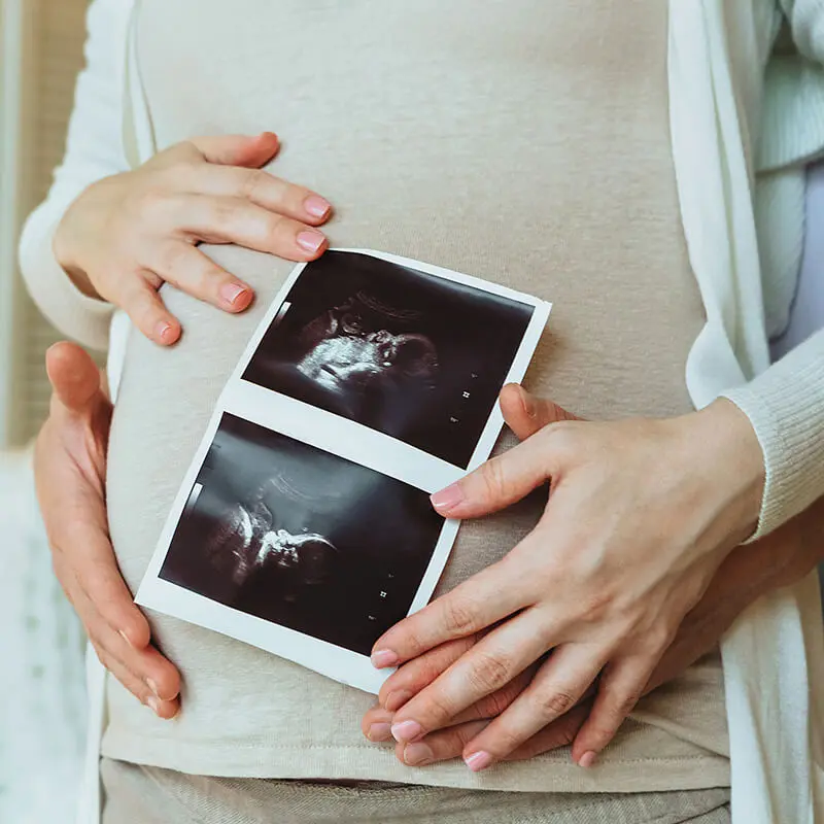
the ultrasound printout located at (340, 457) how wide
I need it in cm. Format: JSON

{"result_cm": 10.8}

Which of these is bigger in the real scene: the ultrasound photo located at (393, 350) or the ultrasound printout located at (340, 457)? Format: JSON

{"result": "ultrasound printout"}

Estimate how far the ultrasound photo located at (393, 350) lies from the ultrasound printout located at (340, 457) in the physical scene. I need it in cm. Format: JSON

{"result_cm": 5.3}

